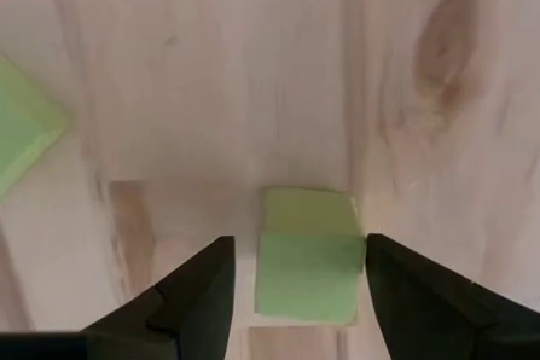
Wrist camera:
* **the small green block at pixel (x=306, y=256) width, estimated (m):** 0.029
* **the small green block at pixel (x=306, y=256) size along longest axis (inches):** 1.7
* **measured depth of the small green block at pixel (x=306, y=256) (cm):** 10.6
